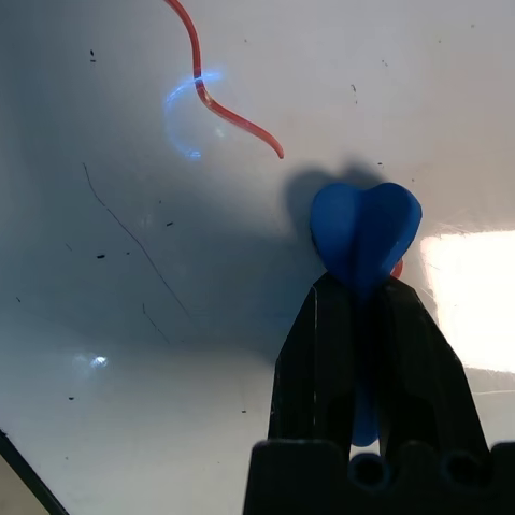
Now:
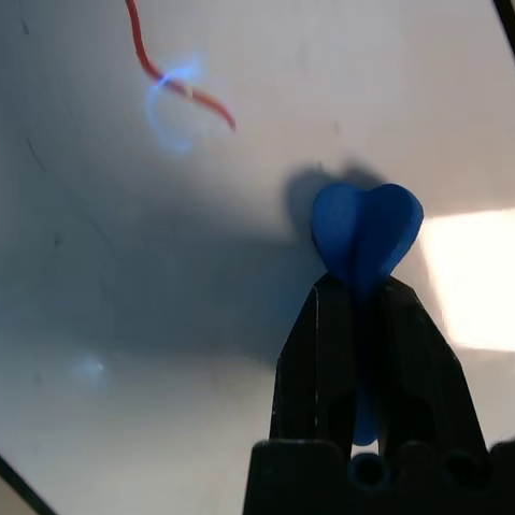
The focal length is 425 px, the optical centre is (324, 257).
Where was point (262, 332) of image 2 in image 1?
[271, 340]
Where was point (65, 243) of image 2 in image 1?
[78, 242]
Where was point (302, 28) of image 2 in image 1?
[325, 38]
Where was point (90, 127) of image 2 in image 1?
[110, 127]
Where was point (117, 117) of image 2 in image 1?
[137, 119]
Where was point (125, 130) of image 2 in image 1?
[144, 132]
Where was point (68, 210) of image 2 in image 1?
[83, 209]
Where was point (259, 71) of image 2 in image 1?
[280, 79]
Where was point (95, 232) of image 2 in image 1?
[108, 233]
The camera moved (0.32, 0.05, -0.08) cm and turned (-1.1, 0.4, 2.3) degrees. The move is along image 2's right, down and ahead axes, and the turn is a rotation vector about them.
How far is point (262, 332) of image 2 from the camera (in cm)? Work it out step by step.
In image 1: (271, 340)
Lens distortion: small
Corrected for the turn = (271, 340) rotated by (1.1, -0.4, -2.3) degrees = (271, 334)
Shift in x = 271 - 262 = 9 px, too small to triangulate
Depth by eye ≈ 14.5 cm
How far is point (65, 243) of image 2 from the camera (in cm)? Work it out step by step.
In image 1: (78, 242)
Lens distortion: small
Corrected for the turn = (78, 242) rotated by (1.1, -0.4, -2.3) degrees = (73, 244)
Shift in x = 73 - 65 = 8 px, too small to triangulate
Depth by eye ≈ 12.8 cm
